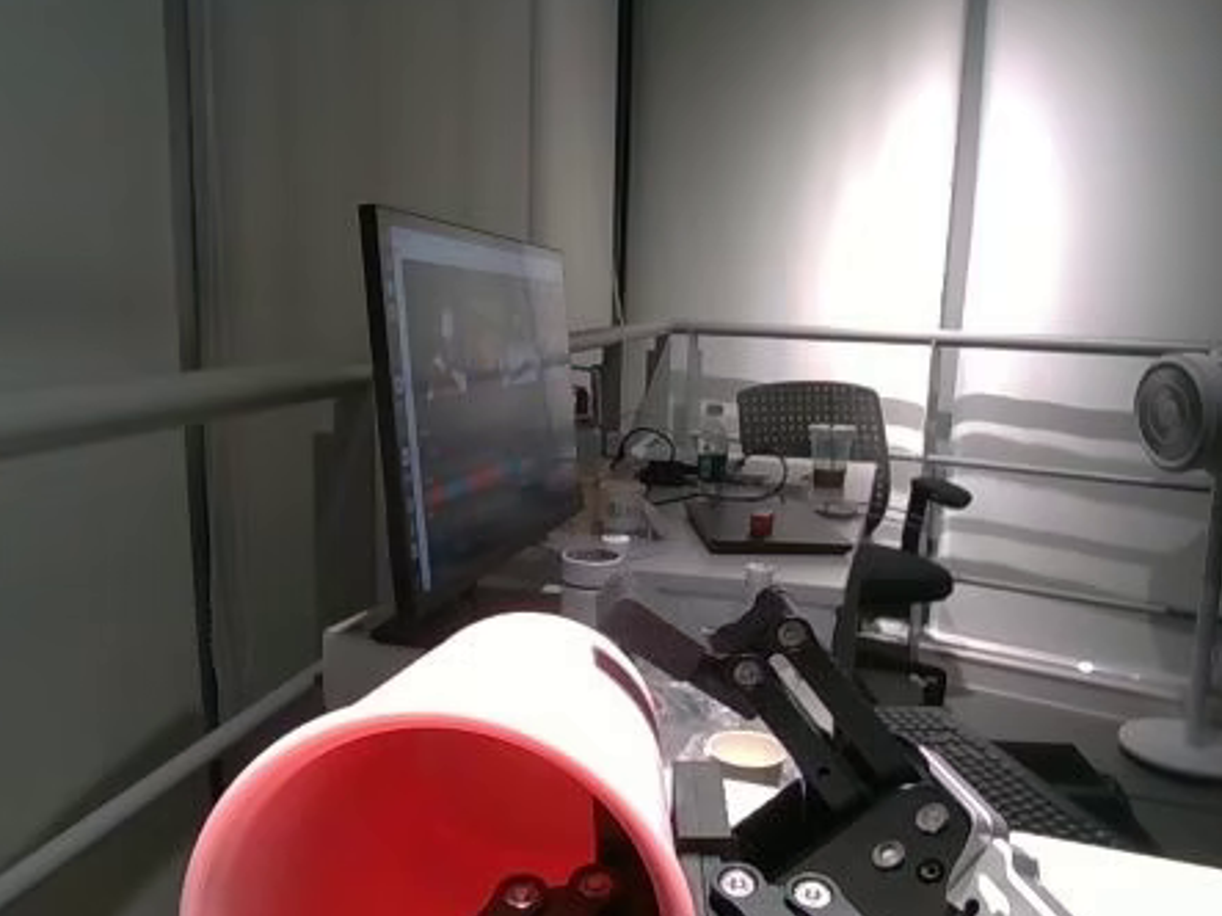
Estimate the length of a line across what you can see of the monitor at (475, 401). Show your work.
Actual size ≈ 36.1 cm
Opposite edges: (460, 227), (490, 571)
Size in pixels = √((490 - 460)² + (571 - 227)²) = 345 px
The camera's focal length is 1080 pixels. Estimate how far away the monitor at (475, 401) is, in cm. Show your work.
Depth = focal length × actual size / size in pixels = 1080 × 36.1 / 345 = 113.0 cm
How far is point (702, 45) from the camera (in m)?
2.976
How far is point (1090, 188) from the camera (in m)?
2.661
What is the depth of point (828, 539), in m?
1.609
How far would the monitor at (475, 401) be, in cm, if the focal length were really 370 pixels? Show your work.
Depth = focal length × actual size / size in pixels = 370 × 36.1 / 345 = 38.7 cm
